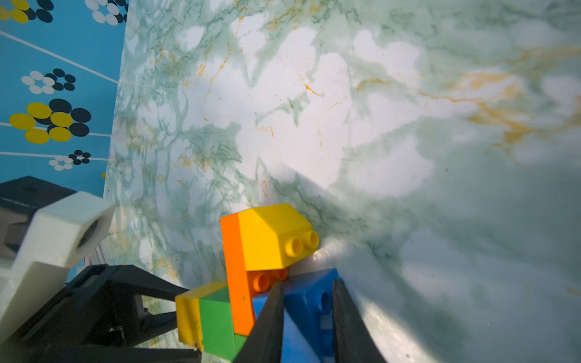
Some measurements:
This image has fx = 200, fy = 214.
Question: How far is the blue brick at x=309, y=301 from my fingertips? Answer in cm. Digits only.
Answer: 0.8

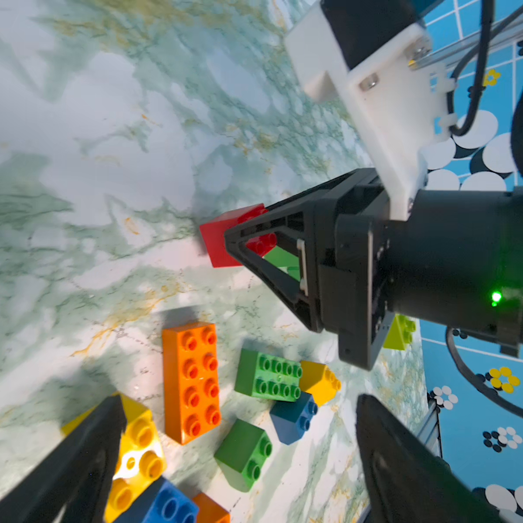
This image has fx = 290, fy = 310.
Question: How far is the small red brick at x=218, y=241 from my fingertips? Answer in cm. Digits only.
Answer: 12.7

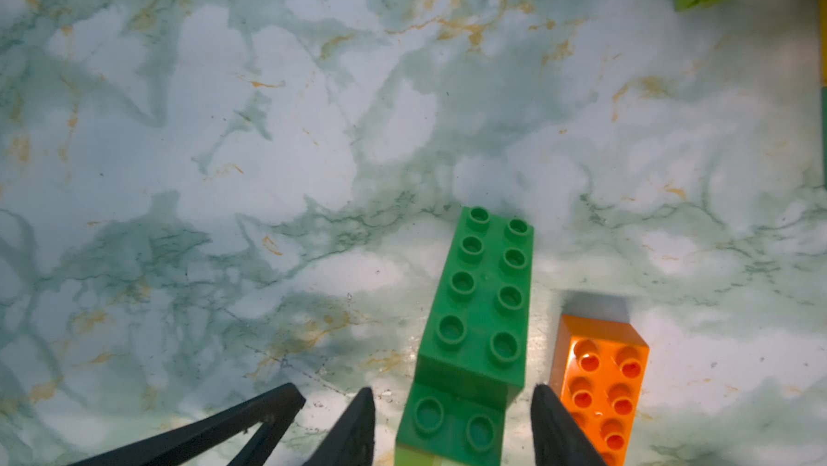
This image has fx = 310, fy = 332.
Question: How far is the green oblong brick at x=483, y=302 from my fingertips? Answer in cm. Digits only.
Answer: 3.1

